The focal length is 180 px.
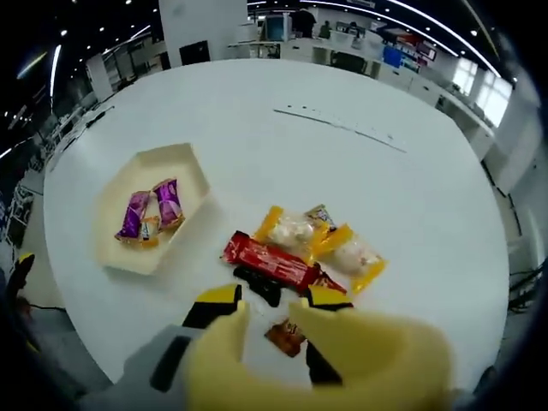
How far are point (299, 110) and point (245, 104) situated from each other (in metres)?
0.125

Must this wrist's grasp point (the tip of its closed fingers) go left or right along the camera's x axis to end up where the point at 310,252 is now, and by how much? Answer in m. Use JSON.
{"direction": "right", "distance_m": 0.026}

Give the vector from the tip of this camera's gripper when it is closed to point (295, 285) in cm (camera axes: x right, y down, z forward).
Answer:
(1.1, 1.8, 2.9)

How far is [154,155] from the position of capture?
244 millimetres

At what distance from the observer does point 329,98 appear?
1.285 feet

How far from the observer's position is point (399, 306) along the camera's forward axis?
0.141 metres

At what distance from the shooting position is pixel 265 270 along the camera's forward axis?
6.33 inches

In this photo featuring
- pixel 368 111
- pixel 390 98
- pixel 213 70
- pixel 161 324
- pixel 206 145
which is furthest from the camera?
pixel 213 70

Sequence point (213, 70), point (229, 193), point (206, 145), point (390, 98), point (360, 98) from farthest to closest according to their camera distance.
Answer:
point (213, 70), point (390, 98), point (360, 98), point (206, 145), point (229, 193)

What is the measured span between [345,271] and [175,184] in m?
0.233

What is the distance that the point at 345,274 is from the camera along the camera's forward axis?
0.523 ft

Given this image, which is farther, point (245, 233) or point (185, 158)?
point (185, 158)

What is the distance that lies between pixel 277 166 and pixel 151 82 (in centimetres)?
114.0

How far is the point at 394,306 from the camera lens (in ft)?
0.466

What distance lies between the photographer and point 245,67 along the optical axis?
0.606 meters

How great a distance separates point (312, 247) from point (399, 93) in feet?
2.659

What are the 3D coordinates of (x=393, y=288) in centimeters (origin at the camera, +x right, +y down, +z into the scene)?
(13.7, 9.2, 15.4)

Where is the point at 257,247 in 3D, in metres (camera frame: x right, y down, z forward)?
(-0.015, 0.040, 0.172)

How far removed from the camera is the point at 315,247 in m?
0.170

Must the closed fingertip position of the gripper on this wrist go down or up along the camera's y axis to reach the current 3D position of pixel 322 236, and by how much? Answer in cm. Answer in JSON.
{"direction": "up", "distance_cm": 2.5}

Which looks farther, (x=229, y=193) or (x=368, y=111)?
(x=368, y=111)

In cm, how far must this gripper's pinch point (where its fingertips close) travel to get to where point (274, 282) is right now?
3.7

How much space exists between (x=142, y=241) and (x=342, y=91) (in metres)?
0.601

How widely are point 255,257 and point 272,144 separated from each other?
0.189m

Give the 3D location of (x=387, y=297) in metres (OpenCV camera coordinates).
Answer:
(0.126, 0.099, 0.150)

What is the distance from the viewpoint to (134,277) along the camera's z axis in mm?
162

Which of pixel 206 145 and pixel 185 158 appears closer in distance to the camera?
pixel 185 158
